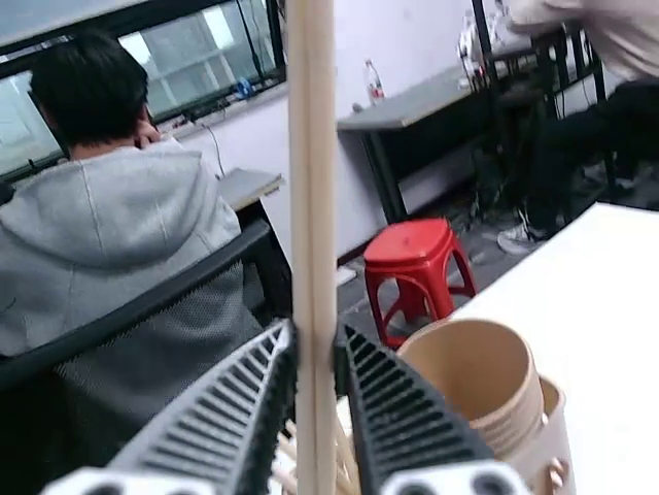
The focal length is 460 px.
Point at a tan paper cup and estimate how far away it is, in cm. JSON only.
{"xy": [477, 361], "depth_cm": 27.3}
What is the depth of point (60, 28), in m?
1.888
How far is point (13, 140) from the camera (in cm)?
191.1
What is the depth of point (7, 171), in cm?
192.2
